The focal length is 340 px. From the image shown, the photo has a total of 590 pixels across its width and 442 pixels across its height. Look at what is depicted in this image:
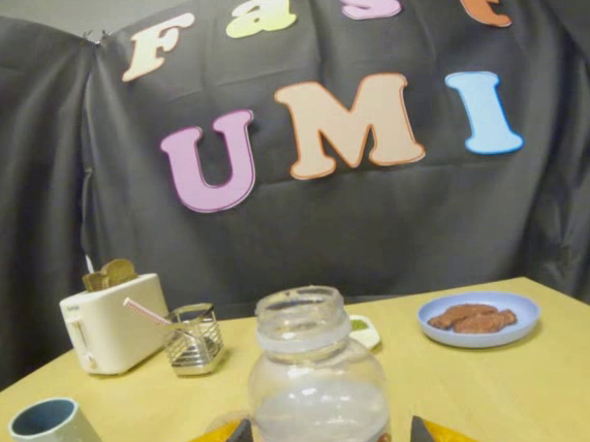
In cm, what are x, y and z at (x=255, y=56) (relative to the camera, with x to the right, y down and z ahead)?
(-13.9, -60.3, 94.5)

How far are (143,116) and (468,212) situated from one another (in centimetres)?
106.0

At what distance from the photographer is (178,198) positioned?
98.7cm

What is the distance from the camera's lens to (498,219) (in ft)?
2.394

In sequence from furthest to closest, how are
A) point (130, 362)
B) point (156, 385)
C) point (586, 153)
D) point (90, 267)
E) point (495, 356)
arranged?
point (90, 267) → point (586, 153) → point (130, 362) → point (156, 385) → point (495, 356)

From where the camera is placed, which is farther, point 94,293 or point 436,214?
point 436,214

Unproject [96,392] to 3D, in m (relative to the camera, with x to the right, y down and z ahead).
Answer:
(-0.342, 0.291, 0.418)

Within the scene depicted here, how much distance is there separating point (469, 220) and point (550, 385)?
0.592 meters

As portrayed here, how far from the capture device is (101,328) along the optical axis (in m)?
0.493

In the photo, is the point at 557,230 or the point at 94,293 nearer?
the point at 94,293

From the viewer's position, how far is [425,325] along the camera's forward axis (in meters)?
0.411

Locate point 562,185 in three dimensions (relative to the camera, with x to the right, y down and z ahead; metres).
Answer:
(0.668, -0.153, 0.675)

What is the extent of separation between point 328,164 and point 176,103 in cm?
56.7

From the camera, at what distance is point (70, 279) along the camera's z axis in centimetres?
92.7

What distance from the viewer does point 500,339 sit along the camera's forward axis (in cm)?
34.0

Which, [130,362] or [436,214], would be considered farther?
[436,214]

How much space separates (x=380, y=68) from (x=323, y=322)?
3.042 feet

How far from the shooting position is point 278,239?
0.901m

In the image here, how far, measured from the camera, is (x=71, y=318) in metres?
0.494

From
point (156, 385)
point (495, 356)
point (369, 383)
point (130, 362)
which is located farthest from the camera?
point (130, 362)

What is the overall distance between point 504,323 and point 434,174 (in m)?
0.509

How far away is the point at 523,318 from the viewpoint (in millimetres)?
392

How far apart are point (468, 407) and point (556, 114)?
86.0cm
